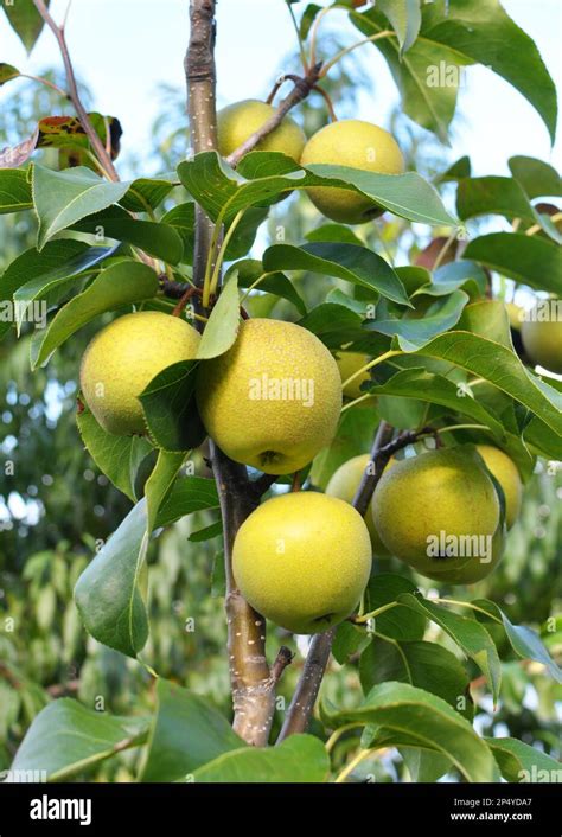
- Which one is farther, camera-wise: the yellow pear at (272, 396) or the brown branch at (325, 639)?
- The brown branch.
- To grasp the yellow pear at (272, 396), what opening width is needed?
- 7.5 centimeters.
- What is the longest measurement of the brown branch at (325, 639)?
- 19.2 centimeters.
